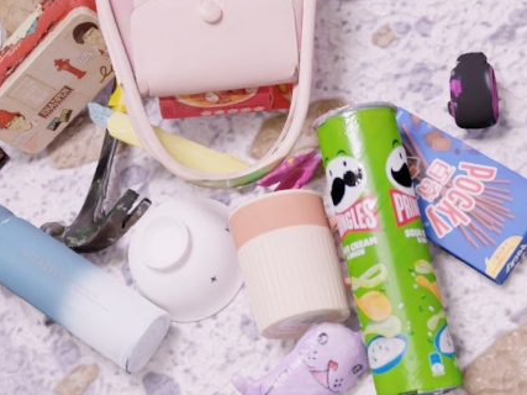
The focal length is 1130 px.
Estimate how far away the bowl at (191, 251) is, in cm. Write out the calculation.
Opposite edges: (184, 196), (184, 323)
Physical span across the view ≈ 11.4 cm
Span in the image = 323 − 196 = 127 px
Distance from the camera = focal length × physical span ÷ span in the image = 1130 × 11.4 ÷ 127 = 101.4 cm
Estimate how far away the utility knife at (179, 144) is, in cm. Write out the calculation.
Opposite edges: (88, 106), (247, 171)
Physical span across the view ≈ 15.7 cm
Span in the image = √((247 − 88)² + (171 − 106)²) = 172 px
Distance from the camera = focal length × physical span ÷ span in the image = 1130 × 15.7 ÷ 172 = 103.1 cm
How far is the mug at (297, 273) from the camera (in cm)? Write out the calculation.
Opposite edges: (262, 195), (299, 336)
Physical span across the view ≈ 12.4 cm
Span in the image = √((299 − 262)² + (336 − 195)²) = 146 px
Distance from the camera = focal length × physical span ÷ span in the image = 1130 × 12.4 ÷ 146 = 96.0 cm
